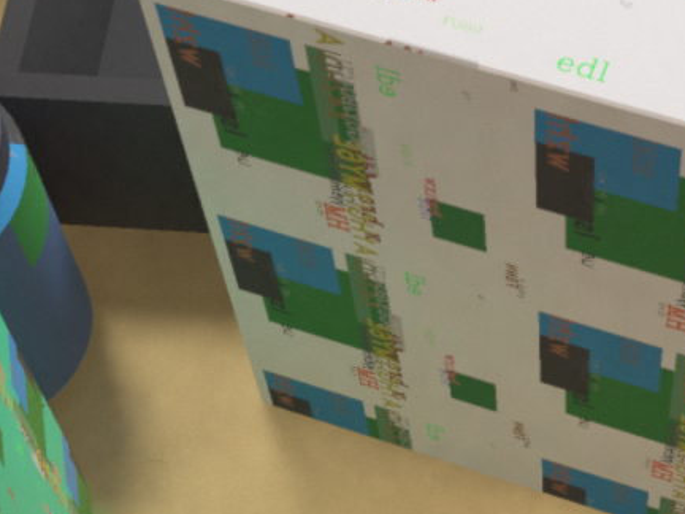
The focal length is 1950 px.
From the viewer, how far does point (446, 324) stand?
525mm

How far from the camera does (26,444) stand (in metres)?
0.52

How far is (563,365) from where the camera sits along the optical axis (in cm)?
51.9

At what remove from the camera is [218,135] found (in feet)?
1.59

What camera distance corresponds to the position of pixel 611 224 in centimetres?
44.8

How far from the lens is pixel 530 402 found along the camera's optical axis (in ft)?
1.79

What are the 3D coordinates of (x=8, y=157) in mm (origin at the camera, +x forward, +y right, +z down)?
(554, -94, -28)

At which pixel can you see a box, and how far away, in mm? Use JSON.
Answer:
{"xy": [539, 178], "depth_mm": 443}

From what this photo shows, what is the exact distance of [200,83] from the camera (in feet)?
1.53

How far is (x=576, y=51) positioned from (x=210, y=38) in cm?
8.7

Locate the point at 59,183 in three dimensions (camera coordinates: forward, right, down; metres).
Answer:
(0.643, -0.092, -0.024)

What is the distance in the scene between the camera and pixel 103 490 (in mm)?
614
